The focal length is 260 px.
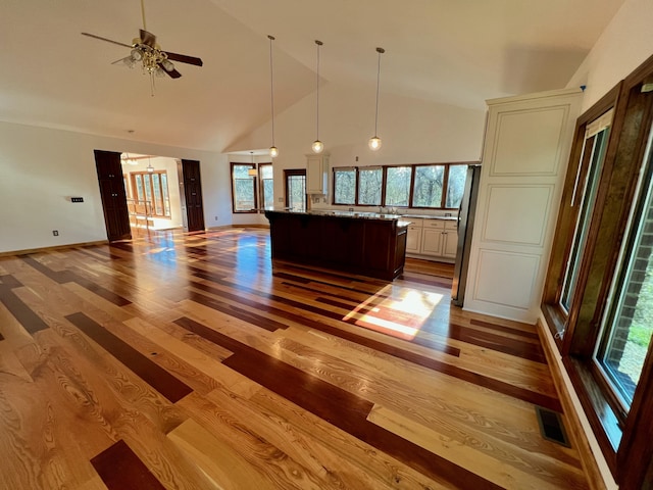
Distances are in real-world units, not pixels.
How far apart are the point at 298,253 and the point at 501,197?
3492 mm

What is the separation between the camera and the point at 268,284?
13.3 ft

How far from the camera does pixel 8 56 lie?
377 cm

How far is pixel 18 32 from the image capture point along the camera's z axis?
3.49 m

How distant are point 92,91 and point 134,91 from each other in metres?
0.66

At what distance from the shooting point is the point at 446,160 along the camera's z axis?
18.3ft

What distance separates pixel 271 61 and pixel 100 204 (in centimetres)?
564

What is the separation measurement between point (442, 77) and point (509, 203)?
2241 mm

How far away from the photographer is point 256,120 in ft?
25.6

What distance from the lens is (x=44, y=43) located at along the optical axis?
374 centimetres

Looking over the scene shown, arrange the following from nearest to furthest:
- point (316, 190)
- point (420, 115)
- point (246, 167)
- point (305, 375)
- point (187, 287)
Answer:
point (305, 375) < point (187, 287) < point (420, 115) < point (316, 190) < point (246, 167)

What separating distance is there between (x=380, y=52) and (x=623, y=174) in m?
3.10

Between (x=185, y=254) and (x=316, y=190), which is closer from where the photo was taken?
(x=185, y=254)

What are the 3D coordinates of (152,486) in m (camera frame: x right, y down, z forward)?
(-0.85, 1.19, 1.29)

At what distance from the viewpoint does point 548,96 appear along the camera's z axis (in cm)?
251

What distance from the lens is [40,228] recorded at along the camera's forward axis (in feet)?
19.5

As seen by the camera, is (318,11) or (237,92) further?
(237,92)

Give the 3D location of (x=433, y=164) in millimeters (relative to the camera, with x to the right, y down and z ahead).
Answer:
(2333, -1752, 5738)

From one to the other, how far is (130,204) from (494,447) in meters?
15.2

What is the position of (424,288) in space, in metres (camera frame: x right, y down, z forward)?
(1.48, 0.65, 3.95)

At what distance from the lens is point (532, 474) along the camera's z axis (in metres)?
1.37

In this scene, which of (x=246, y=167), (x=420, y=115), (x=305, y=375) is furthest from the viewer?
(x=246, y=167)
